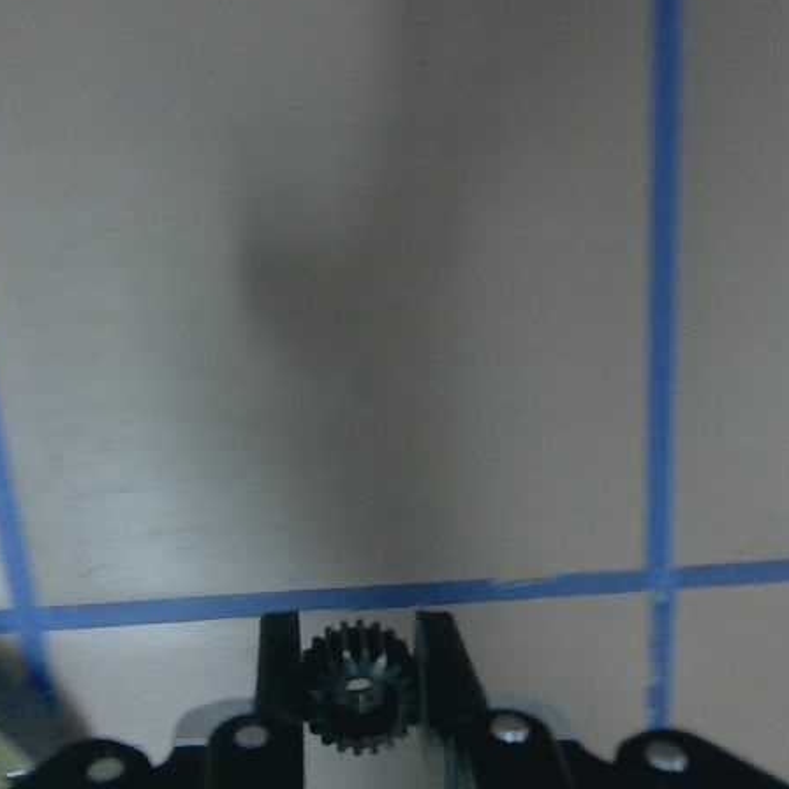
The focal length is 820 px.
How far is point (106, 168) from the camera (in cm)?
26.8
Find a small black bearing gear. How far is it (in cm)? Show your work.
Location: (342, 656)
Opposite edges: (355, 626), (368, 749)
Span in the image = sqrt((368 - 355)^2 + (749 - 626)^2) = 124 px
Real span ≈ 2.1 cm
Depth = focal length * real span / span in the image = 820 * 2.1 / 124 = 13.9 cm
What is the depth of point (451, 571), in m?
0.31
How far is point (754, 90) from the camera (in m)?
0.27
